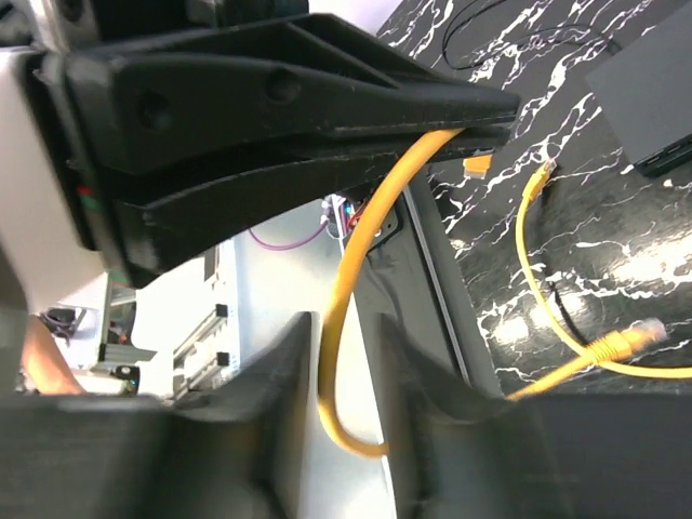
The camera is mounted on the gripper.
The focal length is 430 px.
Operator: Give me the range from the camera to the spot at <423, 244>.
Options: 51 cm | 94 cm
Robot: 51 cm
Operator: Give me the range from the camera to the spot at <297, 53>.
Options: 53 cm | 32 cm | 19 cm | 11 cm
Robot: 11 cm
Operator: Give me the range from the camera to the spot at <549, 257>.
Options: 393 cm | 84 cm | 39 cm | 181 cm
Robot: 39 cm
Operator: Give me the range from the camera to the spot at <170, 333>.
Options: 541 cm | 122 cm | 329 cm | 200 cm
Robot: 122 cm
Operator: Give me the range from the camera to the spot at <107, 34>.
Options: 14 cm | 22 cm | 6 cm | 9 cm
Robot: 9 cm
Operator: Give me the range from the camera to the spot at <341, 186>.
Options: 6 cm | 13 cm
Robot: 13 cm
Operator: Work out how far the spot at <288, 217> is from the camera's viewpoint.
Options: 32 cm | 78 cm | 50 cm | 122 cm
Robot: 78 cm
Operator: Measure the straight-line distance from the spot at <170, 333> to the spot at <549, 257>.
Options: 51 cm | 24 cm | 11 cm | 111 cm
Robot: 111 cm
